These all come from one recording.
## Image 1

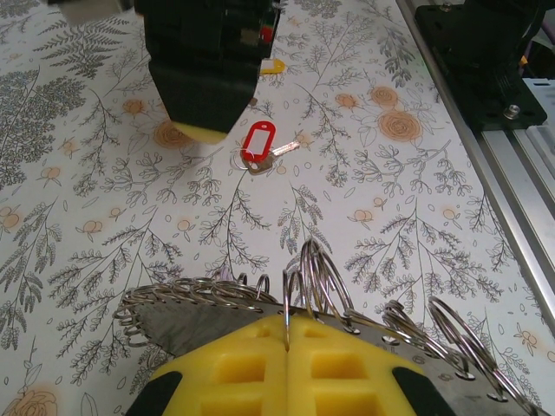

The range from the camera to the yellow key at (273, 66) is 35.1 cm.
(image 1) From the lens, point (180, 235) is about 24.7 cm away.
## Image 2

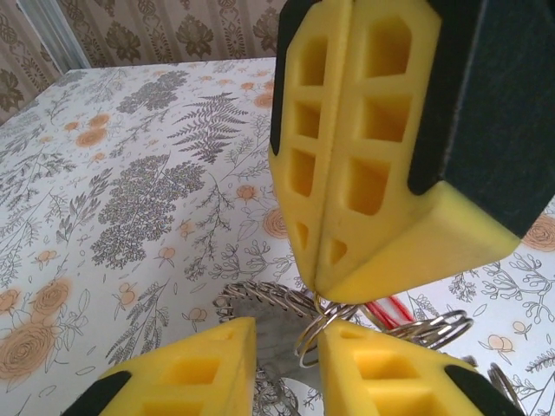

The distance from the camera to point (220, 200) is 33.0 cm.
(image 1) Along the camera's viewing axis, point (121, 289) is 22.5 cm out.
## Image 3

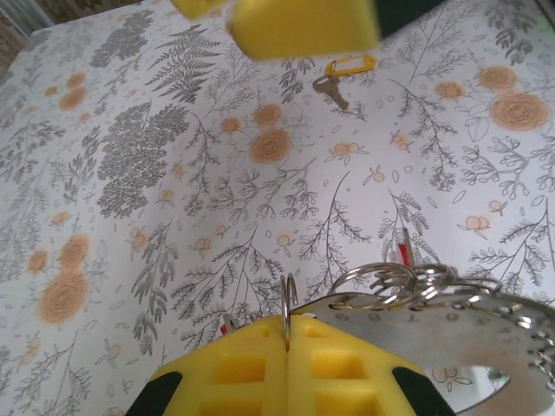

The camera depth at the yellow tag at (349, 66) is 33.6 cm.
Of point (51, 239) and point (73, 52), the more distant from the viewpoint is point (73, 52).
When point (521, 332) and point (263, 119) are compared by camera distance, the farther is point (263, 119).
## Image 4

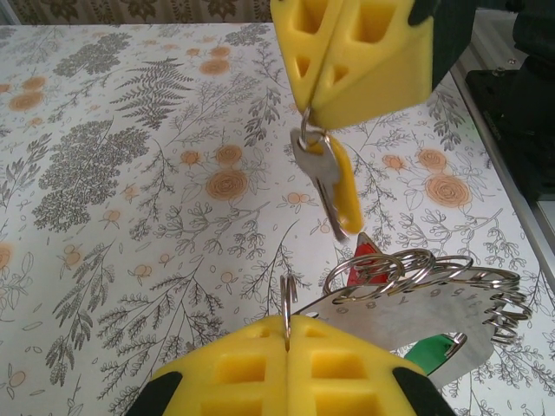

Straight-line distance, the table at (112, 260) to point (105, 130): 17.8 cm.
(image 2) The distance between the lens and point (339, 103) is 6.7 cm.
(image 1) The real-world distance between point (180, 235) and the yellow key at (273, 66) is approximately 20.9 cm.
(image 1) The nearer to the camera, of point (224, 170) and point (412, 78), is point (224, 170).
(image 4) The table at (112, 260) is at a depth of 27.2 cm.
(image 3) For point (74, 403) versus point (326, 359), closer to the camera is point (326, 359).
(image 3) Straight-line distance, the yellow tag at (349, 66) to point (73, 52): 43.1 cm.
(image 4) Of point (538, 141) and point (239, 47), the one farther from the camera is point (239, 47).
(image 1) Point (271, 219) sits 25.5 cm from the camera.
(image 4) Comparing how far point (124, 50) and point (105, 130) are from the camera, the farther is point (124, 50).
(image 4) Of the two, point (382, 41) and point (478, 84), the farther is point (478, 84).
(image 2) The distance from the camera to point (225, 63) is 54.9 cm.
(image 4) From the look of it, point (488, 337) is 12.5 cm from the camera.
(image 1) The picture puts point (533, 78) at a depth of 35.5 cm.
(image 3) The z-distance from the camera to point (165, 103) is 38.4 cm.
